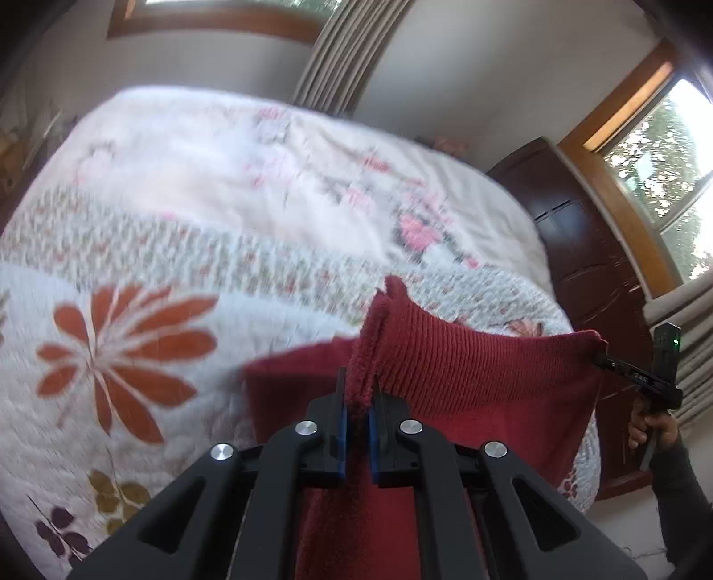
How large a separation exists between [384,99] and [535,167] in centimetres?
95.0

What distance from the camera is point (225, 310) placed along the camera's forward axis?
0.725 feet

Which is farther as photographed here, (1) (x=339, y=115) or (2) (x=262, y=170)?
(1) (x=339, y=115)

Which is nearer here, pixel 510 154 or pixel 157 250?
pixel 157 250

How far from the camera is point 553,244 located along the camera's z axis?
1003 mm

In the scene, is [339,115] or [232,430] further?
[339,115]

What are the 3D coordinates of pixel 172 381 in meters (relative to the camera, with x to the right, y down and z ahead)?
(-0.139, 0.058, 0.168)

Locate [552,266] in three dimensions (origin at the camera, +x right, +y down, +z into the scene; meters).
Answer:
(0.886, -0.173, 0.996)

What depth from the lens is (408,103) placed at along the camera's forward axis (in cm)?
132.4

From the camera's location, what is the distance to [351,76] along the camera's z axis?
1.073 m

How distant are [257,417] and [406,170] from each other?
3.019ft

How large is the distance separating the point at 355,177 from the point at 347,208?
0.491 ft

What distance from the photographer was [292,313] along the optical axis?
0.877 ft

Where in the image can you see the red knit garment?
[468,370]

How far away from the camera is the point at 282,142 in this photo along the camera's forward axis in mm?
703

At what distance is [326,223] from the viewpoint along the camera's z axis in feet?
2.044

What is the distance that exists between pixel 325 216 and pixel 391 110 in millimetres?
1255

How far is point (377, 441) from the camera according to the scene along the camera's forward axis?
0.073m
